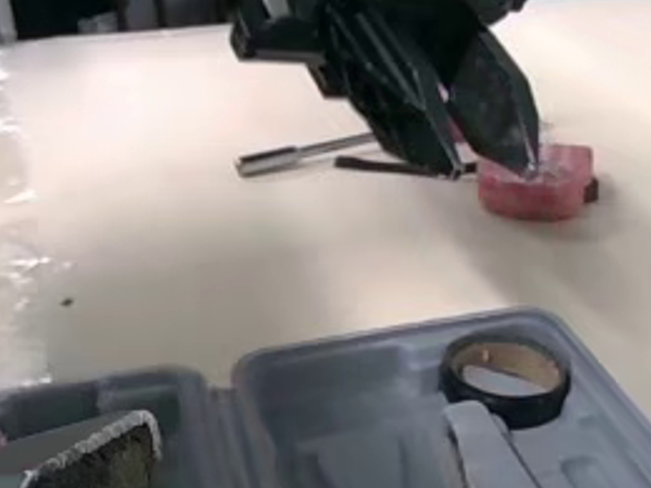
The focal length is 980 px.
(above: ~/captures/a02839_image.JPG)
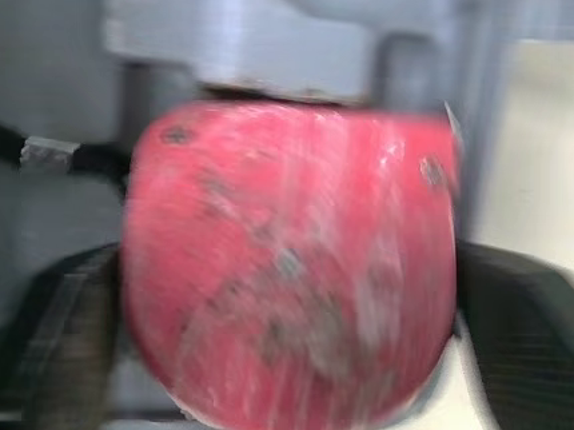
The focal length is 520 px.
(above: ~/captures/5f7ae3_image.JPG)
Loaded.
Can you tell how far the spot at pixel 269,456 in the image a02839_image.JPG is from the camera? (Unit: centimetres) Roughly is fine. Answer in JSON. {"value_cm": 30}
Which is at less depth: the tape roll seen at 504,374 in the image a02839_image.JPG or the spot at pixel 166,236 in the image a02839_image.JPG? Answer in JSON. {"value": "tape roll seen at 504,374 in the image a02839_image.JPG"}
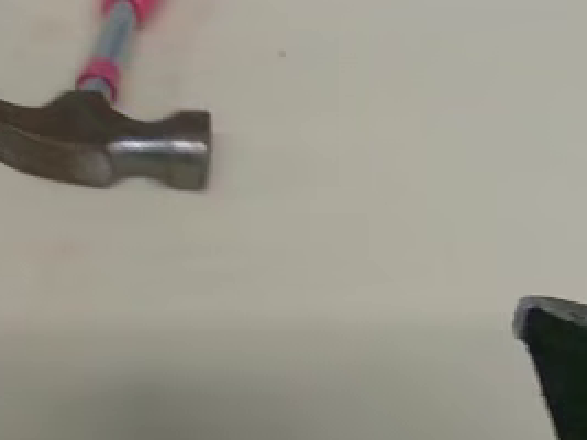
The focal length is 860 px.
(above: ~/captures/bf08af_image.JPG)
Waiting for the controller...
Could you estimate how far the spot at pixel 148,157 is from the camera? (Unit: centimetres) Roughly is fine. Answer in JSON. {"value_cm": 22}
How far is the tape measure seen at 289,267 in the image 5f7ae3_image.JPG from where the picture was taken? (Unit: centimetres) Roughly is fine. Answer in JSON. {"value_cm": 8}
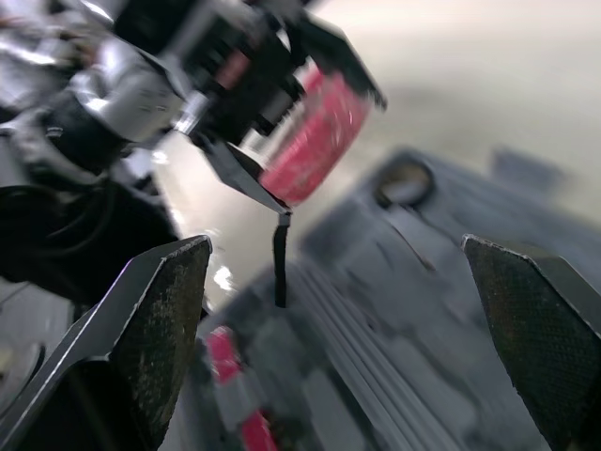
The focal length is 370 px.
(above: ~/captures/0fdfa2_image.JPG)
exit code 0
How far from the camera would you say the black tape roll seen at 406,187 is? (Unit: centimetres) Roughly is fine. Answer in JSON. {"value_cm": 26}
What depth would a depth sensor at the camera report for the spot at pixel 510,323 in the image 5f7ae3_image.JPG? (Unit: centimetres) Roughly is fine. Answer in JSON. {"value_cm": 8}
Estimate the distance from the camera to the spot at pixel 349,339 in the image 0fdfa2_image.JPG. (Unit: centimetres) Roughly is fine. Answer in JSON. {"value_cm": 21}
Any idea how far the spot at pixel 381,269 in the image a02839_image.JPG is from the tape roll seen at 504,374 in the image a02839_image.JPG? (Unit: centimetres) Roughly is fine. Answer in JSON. {"value_cm": 11}
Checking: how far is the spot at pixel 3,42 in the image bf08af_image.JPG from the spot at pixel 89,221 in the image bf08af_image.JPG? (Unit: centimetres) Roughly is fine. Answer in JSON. {"value_cm": 9}
